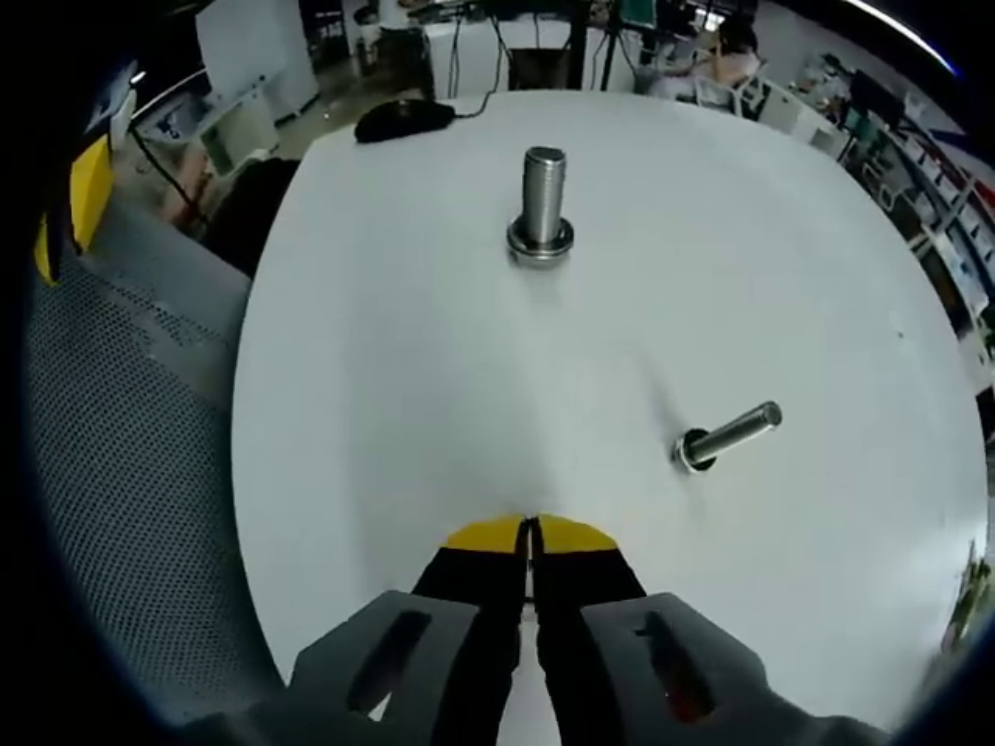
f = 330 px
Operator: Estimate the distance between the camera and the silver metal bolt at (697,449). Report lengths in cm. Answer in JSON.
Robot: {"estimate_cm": 12}
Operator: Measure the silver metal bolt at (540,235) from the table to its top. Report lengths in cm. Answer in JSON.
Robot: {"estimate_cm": 7}
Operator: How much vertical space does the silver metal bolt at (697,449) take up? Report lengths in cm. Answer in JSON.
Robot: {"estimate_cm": 6}
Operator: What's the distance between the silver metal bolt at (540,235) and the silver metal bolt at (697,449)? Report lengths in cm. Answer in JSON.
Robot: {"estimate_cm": 13}
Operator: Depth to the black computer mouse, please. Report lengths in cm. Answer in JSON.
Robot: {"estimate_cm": 25}
